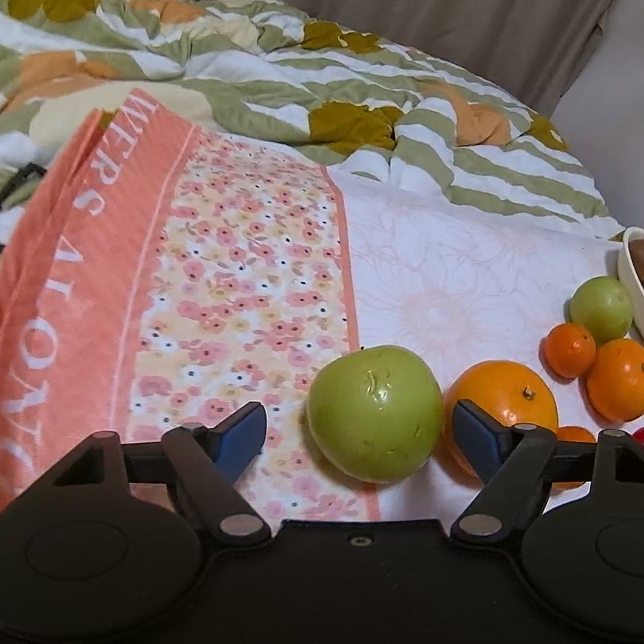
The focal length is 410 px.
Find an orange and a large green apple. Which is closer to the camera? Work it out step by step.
Orange: pixel (503, 400), depth ~ 16.6 cm
Large green apple: pixel (375, 414), depth ~ 14.4 cm
Compare the depths: 14.4 < 16.6
Closer: large green apple
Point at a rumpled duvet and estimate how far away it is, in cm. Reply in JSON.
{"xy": [253, 63], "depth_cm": 62.6}
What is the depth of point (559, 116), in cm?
120.3
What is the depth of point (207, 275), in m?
0.199
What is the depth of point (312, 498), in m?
0.160
